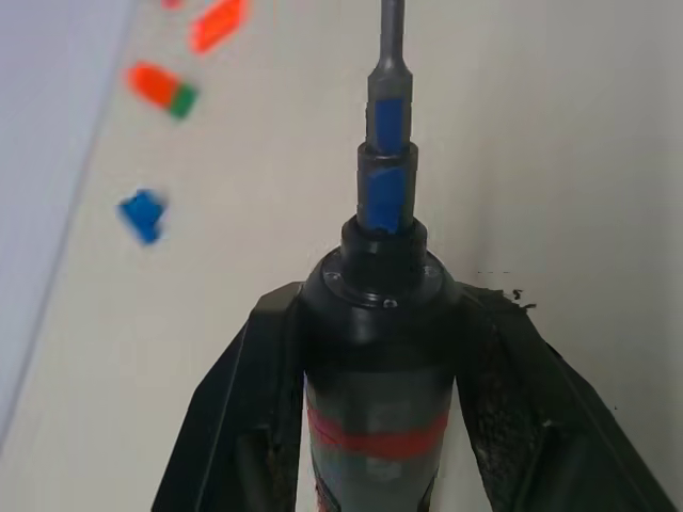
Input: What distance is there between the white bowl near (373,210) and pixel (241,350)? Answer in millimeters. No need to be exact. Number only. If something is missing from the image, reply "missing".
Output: missing
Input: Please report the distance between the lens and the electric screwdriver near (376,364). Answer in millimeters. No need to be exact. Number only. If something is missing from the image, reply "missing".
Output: 76
